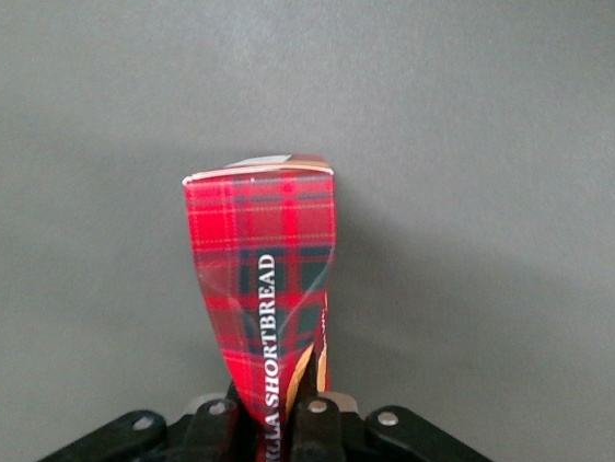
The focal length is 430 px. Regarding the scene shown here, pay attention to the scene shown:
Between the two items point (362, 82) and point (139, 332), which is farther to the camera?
point (139, 332)

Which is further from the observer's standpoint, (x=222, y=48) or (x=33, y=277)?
(x=33, y=277)

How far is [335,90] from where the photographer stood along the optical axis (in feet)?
0.71

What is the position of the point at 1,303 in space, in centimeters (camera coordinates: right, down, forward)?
(-18.1, 4.3, 24.8)

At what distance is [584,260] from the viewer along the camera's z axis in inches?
9.04

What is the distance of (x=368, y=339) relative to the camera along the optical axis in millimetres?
243

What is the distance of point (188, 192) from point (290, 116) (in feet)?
0.38

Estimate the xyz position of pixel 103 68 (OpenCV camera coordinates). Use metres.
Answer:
(-0.106, -0.084, 0.219)

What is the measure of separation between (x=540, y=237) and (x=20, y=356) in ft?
1.01

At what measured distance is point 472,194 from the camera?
0.23 meters

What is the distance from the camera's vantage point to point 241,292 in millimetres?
126

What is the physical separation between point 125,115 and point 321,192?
15.0cm

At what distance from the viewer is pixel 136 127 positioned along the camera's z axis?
0.23 m

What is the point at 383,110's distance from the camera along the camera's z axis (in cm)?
21.8

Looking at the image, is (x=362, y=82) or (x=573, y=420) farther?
(x=573, y=420)

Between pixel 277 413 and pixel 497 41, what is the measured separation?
19.9cm

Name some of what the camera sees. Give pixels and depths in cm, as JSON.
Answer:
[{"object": "red cookie box", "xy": [266, 295], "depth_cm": 12.7}]

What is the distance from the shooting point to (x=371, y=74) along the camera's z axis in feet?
0.70
